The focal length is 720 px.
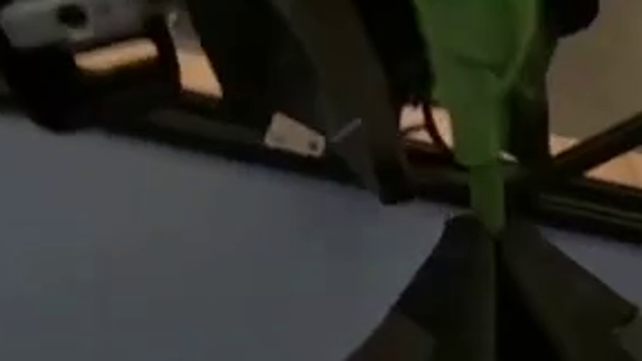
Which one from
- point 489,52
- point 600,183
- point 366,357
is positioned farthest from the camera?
point 600,183

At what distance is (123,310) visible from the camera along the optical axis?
1.628ft

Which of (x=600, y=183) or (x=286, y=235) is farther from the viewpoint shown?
(x=600, y=183)

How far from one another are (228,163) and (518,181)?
26.2cm

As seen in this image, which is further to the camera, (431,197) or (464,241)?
(431,197)

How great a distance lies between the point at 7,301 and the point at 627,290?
18.18 inches

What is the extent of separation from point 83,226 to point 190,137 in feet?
0.466

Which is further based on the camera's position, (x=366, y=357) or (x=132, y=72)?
(x=132, y=72)

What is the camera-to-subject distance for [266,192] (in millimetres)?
628

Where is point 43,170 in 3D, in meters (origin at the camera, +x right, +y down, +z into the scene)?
(-0.214, -0.009, 0.607)

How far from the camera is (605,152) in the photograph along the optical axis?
2.008 feet

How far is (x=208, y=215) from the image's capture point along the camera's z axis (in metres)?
0.591

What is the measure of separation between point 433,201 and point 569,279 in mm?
583

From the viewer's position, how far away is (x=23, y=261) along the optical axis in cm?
52.1

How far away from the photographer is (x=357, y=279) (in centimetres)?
55.1

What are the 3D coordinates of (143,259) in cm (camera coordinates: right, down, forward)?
(-12.2, 5.5, 53.9)

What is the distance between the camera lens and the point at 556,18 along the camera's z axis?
5.93 inches

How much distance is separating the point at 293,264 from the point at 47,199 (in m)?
0.189

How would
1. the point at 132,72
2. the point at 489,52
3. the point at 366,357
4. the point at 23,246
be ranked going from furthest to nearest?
the point at 23,246 > the point at 132,72 > the point at 489,52 > the point at 366,357

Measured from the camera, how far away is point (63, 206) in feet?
1.891

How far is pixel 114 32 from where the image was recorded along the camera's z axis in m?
0.170

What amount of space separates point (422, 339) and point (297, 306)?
0.457 m

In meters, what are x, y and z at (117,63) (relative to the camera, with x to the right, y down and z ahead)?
(-0.047, -0.028, 0.179)
